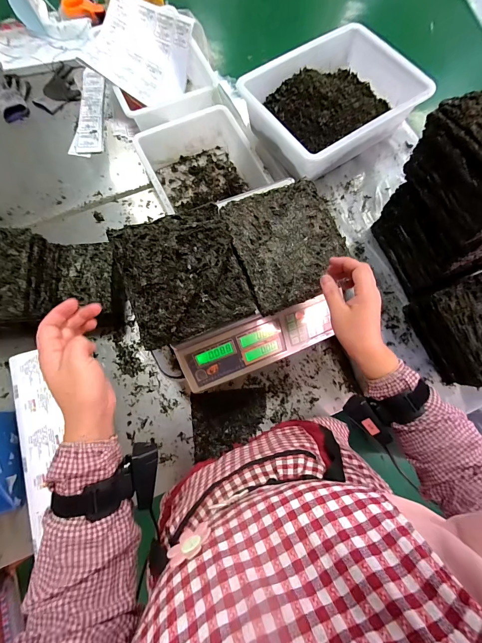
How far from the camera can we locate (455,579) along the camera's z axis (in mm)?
182

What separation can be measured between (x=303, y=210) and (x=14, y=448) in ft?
2.568

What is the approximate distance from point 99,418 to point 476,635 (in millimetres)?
328

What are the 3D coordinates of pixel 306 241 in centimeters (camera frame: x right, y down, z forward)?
(11.0, -13.4, 49.2)

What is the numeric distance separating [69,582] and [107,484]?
0.271 ft

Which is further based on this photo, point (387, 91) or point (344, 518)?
point (387, 91)

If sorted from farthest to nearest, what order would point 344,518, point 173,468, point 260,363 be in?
point 173,468 > point 260,363 > point 344,518

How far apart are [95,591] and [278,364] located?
1.740 ft

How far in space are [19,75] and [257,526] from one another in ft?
4.600

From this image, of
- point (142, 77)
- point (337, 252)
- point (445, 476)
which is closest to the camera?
point (445, 476)

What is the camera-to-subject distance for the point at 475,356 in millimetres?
501

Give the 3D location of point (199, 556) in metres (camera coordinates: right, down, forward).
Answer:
(-0.033, 0.190, 0.236)

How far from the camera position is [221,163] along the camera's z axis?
875 millimetres

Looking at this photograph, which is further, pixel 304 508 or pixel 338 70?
pixel 338 70

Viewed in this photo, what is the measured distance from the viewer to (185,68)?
2.983 feet

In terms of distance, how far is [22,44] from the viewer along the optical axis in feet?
3.154

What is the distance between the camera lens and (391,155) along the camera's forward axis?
0.714 metres

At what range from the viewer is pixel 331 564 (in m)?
0.211

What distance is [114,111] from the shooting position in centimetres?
92.4

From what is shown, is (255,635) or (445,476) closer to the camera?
(255,635)

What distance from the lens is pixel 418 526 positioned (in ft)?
0.721

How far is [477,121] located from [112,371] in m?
0.818

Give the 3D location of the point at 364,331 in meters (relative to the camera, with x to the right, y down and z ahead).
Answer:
(0.162, 0.013, 0.382)
